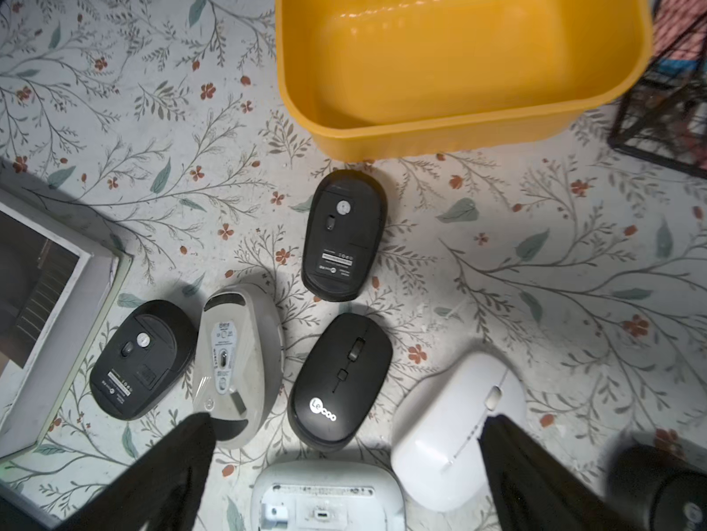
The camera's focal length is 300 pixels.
**Question:** How far does the arm still need to advance before the fingertips are even with the box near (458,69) (centimetres)?
**Answer:** roughly 24.6cm

**Question:** The box relative to the end effector axis, up/down, as seen from the wrist camera (centimetres)?
**Answer:** 11.2cm up

**Question:** Which way is the white mouse near (458,432) from the fingertips, left or right, and how far (centimetres)?
**Answer:** 7.3cm to the right

**Question:** Tell me how far the end effector's fingertips are from the black mouse near (341,381). Report lengths in centimetres.
**Answer:** roughly 12.6cm

**Question:** Would the gripper still be short of the white mouse near (458,432) after advancing 4cm in the direction it points? True or false?
**Answer:** true

**Question:** teleop check: sideways distance from claw to the box (centimetres)?
**Answer:** 9.4cm to the right

